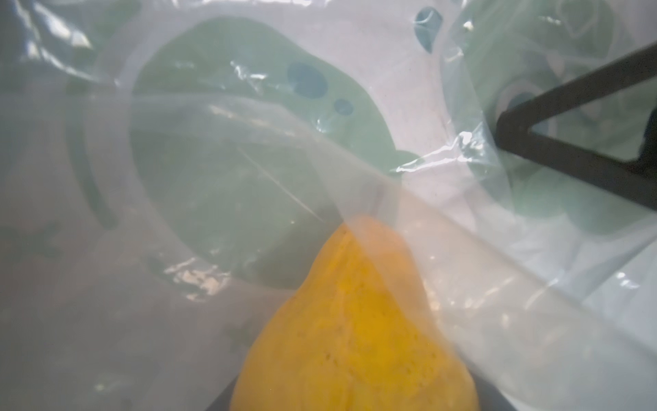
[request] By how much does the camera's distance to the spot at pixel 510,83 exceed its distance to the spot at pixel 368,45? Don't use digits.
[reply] two centimetres
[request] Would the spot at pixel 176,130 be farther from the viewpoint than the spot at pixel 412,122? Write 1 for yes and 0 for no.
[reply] 0
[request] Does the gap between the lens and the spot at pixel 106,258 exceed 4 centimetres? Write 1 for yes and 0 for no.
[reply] 1
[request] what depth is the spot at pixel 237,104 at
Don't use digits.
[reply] nine centimetres
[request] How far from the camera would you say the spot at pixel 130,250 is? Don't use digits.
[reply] nine centimetres
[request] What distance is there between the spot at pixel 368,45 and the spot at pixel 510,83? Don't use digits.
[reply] nine centimetres
